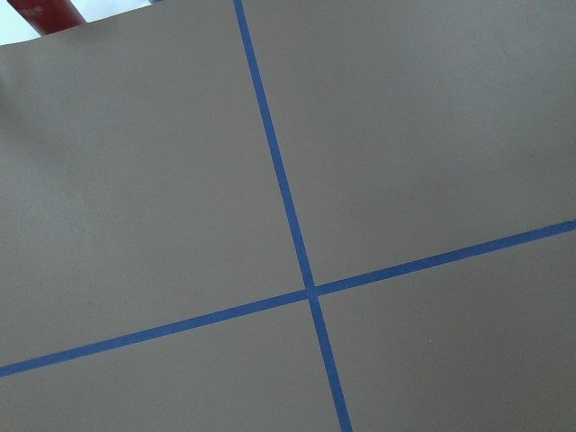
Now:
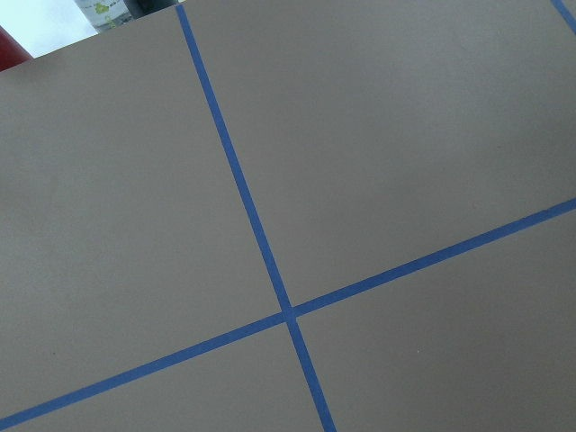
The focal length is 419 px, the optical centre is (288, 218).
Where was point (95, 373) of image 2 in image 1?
[126, 326]
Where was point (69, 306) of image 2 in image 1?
[107, 262]
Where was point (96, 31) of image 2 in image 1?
[149, 3]
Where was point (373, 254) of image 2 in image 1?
[398, 245]
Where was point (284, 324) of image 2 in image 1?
[306, 301]
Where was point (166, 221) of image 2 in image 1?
[204, 193]
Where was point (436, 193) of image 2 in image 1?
[465, 193]
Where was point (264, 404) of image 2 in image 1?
[280, 372]
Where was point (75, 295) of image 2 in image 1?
[112, 252]
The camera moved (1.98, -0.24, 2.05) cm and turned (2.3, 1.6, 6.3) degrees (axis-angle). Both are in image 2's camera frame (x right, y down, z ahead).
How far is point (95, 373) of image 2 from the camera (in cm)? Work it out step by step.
In image 1: (126, 326)
Lens distortion: small
With the camera's turn undone = (126, 326) rotated by (-2.3, -1.6, -6.3) degrees = (124, 364)
Parallax in x = 124 - 95 = 29 px
Pixels from centre = 124 - 288 = -164 px
Depth = (focal length * move right - pixels from centre * move ahead) / parallax = (419 * 1.98 - (-164) * 2.05) / 29 = (829.62 - (-336.2)) / 29 = 1165.82 / 29 = 40.2 cm
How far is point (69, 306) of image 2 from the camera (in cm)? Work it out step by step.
In image 1: (107, 262)
Lens distortion: small
With the camera's turn undone = (107, 262) rotated by (-2.3, -1.6, -6.3) degrees = (99, 300)
Parallax in x = 99 - 69 = 30 px
Pixels from centre = 99 - 288 = -189 px
Depth = (focal length * move right - pixels from centre * move ahead) / parallax = (419 * 1.98 - (-189) * 2.05) / 30 = (829.62 - (-387.45)) / 30 = 1217.07 / 30 = 40.6 cm
